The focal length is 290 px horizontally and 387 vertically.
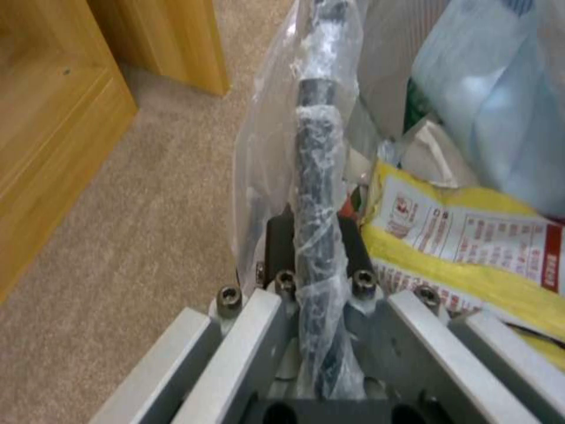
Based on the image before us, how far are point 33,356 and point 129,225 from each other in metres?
0.18

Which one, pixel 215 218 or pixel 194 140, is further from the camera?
pixel 194 140

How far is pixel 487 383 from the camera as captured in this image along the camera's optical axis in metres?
0.06

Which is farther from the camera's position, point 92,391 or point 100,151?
point 100,151

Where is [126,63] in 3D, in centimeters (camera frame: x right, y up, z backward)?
(-34.1, 24.7, -62.0)

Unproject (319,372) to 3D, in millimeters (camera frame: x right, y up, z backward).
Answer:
(12, -38, -91)

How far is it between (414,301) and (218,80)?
522 mm

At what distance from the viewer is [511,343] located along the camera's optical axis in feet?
0.24

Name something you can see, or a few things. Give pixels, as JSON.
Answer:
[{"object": "yellow printed wrapper", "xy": [471, 248]}]

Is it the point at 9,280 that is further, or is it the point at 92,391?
the point at 9,280

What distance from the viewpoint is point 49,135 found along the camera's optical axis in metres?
0.43

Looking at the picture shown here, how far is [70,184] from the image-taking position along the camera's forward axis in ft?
1.53

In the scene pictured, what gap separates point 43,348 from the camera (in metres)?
0.38

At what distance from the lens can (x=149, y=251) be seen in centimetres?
43.4

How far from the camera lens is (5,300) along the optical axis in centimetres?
41.5

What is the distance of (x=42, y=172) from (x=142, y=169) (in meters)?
0.14

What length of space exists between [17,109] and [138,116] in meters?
0.18

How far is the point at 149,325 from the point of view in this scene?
1.275 feet
